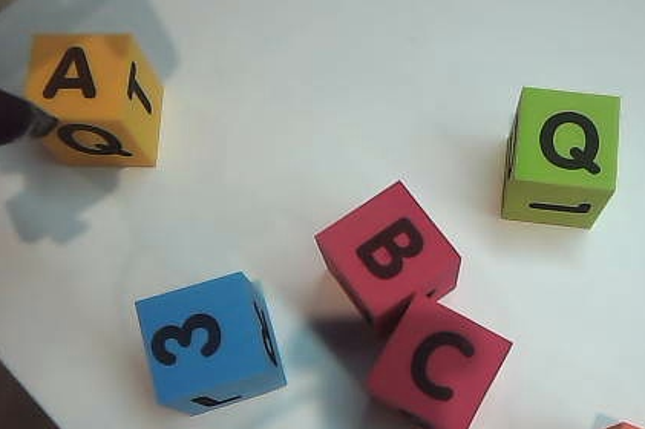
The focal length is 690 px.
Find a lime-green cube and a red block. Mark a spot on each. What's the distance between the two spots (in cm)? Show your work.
Lime-green cube: pixel (561, 152), depth ≈ 34.3 cm
Red block: pixel (435, 368), depth ≈ 31.4 cm
Gap in the image plane ≈ 12.1 cm
Depth gap = 34.3 - 31.4 = 2.9 cm
Straight-line distance = √(gap in the image plane² + depth gap²) = √(12.1² + 2.9²) = 12.4 cm
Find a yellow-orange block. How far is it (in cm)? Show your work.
Position in the image: (92, 80)
Opposite edges: (94, 34), (94, 164)
Size in pixels = 164 - 34 = 130 px
Physical size ≈ 6.8 cm
Depth = focal length × physical size / size in pixels = 690 × 6.8 / 130 = 36.1 cm
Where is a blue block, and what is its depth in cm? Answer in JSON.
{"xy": [207, 333], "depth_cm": 31.5}
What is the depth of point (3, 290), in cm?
37.2
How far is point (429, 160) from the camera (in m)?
0.396
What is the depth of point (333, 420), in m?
0.356
